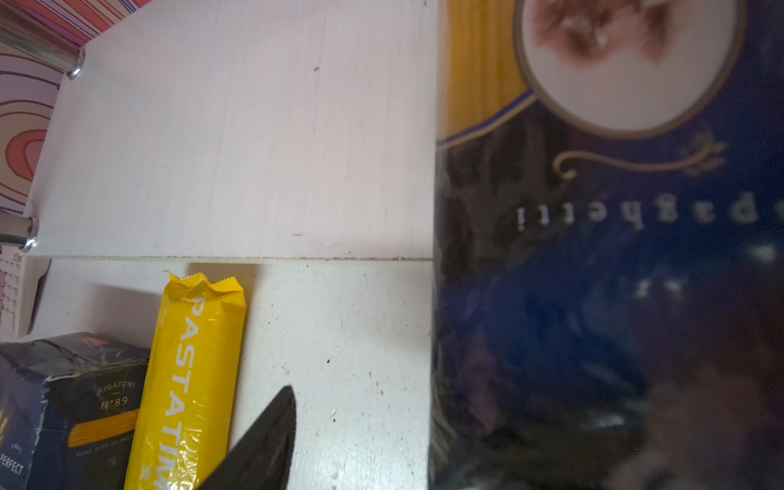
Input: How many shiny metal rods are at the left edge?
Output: Two rods
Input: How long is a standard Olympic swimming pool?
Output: 50 metres
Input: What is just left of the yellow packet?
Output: A dark blue rigatoni box is just left of the yellow packet.
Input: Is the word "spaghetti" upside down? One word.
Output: Yes
Input: Determine how far the end effector tips are from the dark blue-gold bag at (594, 254). Measure in millimeters.
Output: approx. 77 millimeters
